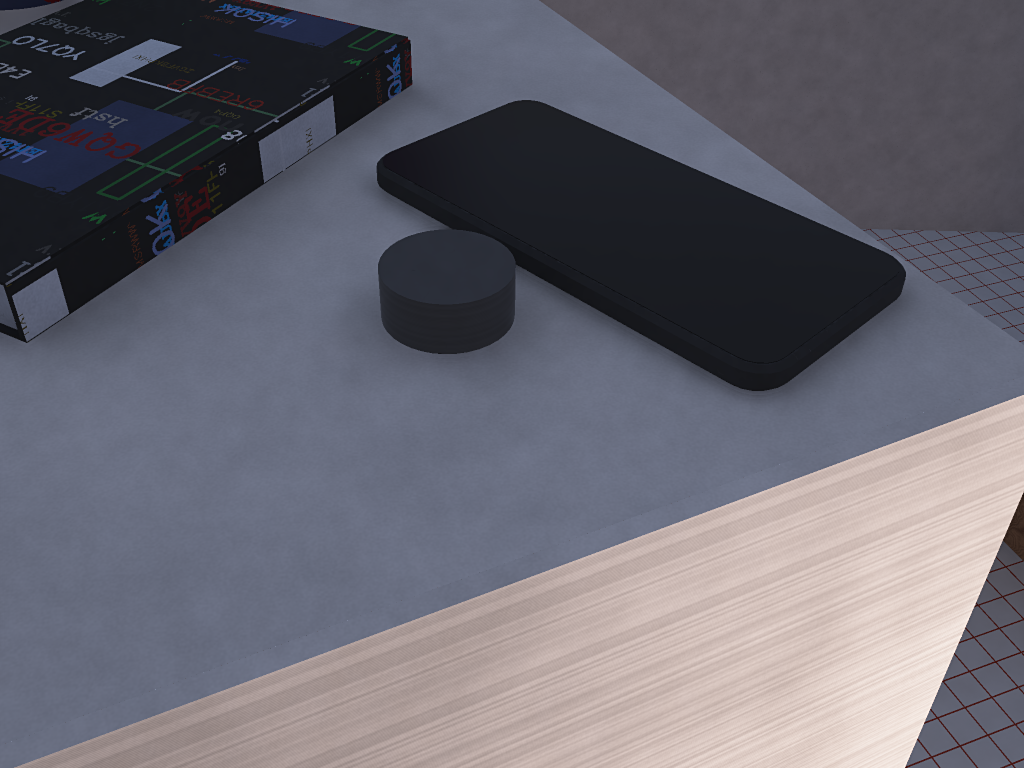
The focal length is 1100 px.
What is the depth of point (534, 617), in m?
0.23
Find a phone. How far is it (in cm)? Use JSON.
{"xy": [649, 240], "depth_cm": 30.3}
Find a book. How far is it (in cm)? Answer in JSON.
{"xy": [159, 130], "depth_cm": 32.9}
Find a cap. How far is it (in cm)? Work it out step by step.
Pixel: (447, 291)
Edges: (379, 291), (514, 291)
Apparent size = 514 - 379 = 135 px
Actual size ≈ 3.3 cm
Distance = focal length · actual size / apparent size = 1100 · 3.3 / 135 = 26.9 cm
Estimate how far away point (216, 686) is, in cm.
19.7
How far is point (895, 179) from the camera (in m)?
2.93
